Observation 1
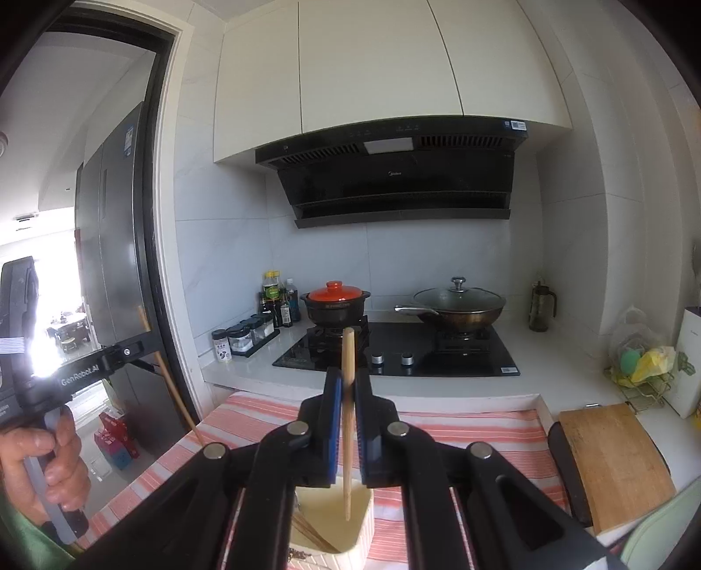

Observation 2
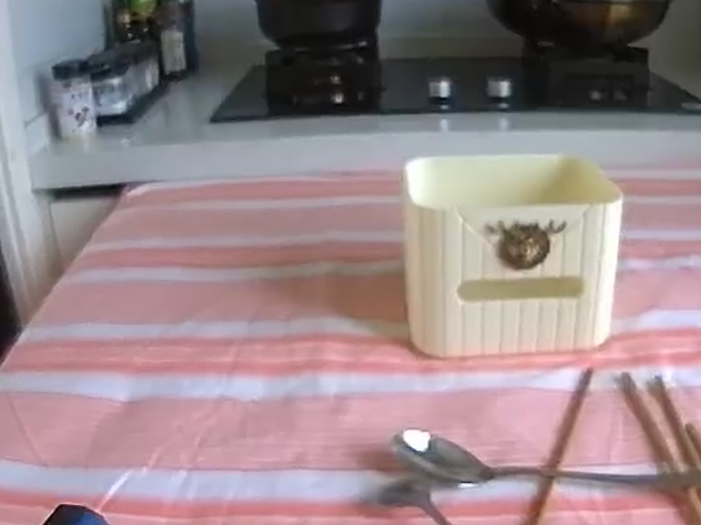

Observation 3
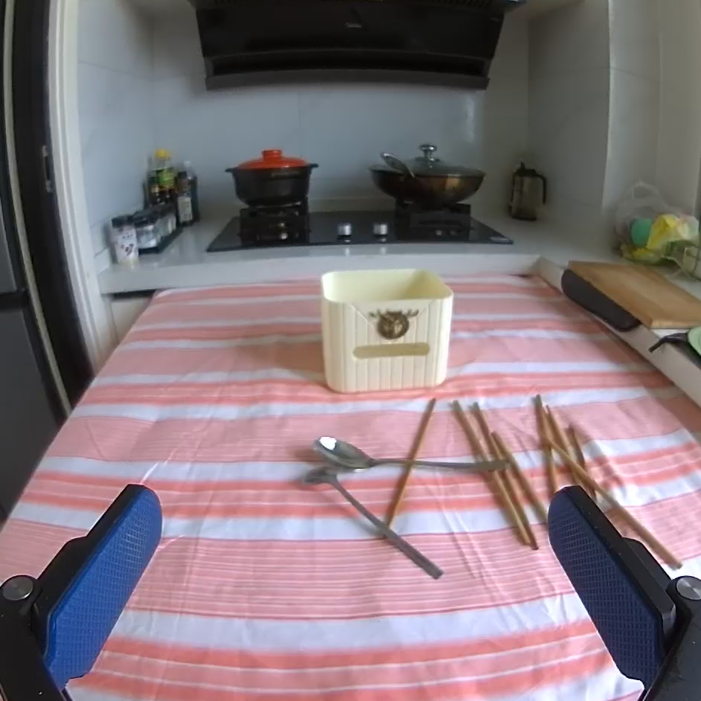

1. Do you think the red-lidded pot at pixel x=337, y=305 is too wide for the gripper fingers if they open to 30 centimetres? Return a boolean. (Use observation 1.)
false
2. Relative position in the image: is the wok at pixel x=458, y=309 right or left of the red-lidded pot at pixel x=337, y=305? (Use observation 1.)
right
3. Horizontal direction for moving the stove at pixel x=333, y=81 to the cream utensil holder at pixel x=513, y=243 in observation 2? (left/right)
right
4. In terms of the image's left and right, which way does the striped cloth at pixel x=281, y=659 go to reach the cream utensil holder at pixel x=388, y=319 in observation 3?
right
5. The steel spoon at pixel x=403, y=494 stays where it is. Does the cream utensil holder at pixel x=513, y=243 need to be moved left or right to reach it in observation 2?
left
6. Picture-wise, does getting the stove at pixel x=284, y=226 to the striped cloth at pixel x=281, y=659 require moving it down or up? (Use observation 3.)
down
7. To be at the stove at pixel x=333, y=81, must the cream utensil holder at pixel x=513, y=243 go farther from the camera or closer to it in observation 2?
farther
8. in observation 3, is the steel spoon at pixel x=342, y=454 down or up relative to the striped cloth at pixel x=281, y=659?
up
